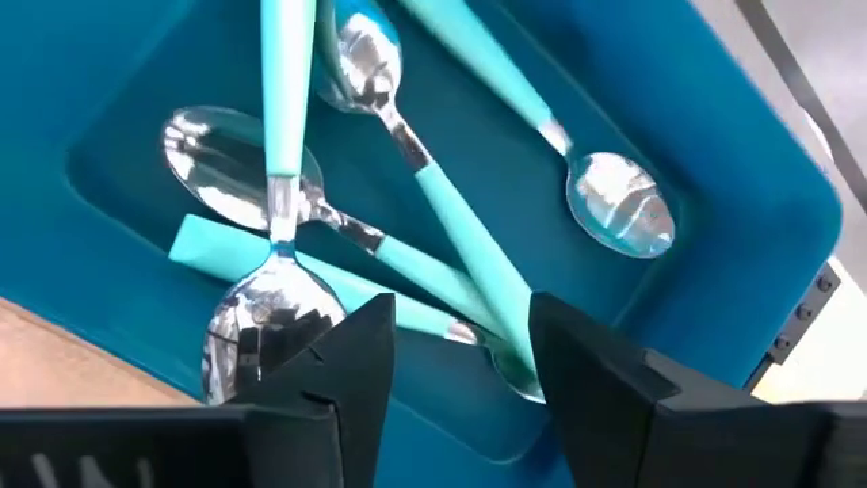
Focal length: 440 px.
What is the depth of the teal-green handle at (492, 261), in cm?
17.6
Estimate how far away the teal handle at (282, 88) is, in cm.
12.7
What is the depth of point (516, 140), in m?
0.201
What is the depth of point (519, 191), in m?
0.205
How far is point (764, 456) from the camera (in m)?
0.044
